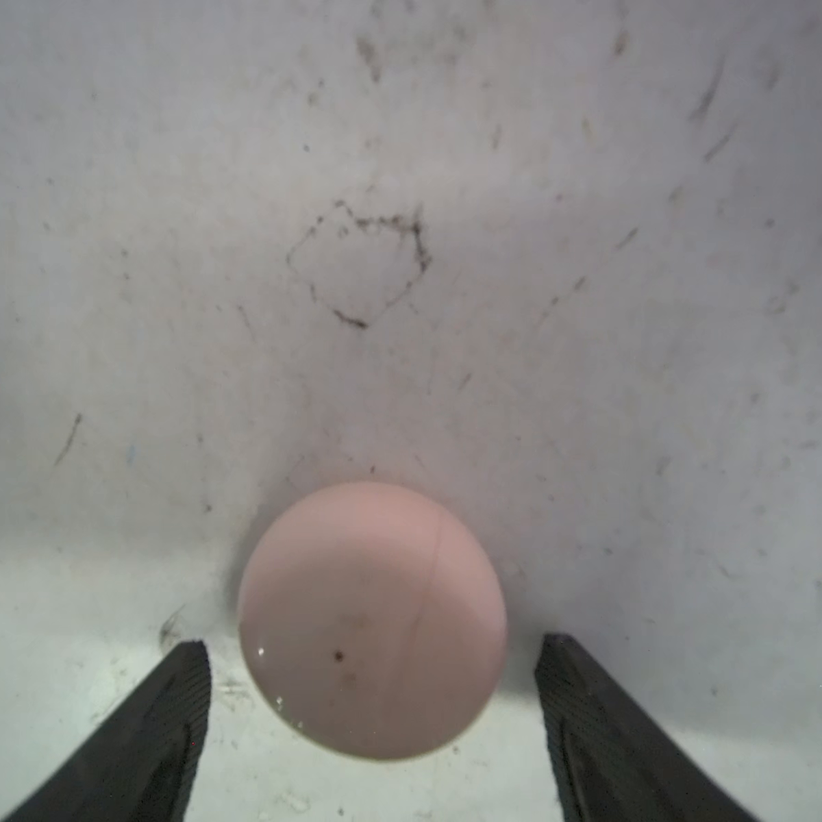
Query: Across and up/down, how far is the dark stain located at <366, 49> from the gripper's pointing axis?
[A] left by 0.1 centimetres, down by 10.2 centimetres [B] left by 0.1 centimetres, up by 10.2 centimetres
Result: B
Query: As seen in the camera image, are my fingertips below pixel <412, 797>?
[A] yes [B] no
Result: B
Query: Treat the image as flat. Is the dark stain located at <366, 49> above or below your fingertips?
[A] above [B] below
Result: A
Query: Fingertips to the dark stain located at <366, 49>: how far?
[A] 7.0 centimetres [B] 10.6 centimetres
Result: B
